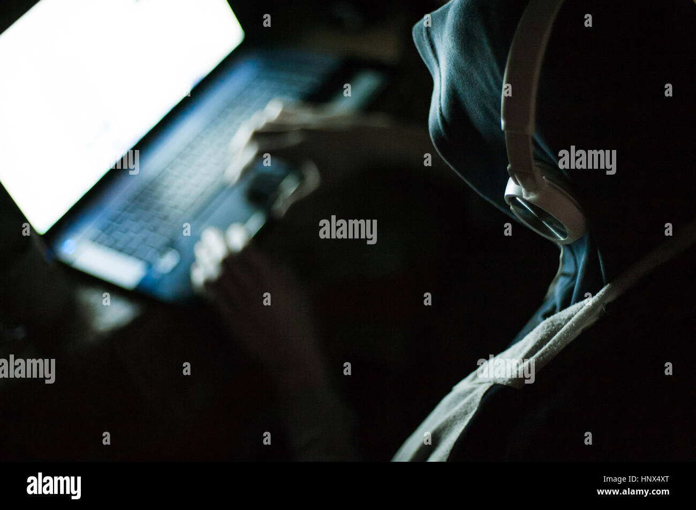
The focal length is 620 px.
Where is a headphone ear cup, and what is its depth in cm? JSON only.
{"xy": [547, 208], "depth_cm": 42.7}
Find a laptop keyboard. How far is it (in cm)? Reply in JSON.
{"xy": [194, 171], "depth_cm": 71.9}
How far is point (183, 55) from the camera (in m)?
0.73
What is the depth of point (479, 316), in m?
0.72
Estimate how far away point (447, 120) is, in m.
0.48
